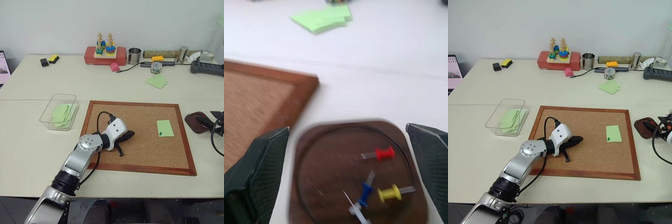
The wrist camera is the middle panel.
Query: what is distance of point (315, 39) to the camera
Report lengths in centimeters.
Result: 29.6 centimeters
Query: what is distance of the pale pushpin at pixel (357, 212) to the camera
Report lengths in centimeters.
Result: 12.0 centimeters
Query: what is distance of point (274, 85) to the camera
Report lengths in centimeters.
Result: 20.5 centimeters
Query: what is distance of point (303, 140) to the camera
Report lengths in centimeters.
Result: 15.9 centimeters
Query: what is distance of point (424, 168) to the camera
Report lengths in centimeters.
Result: 8.8 centimeters
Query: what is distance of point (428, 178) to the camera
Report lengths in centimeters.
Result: 8.4 centimeters
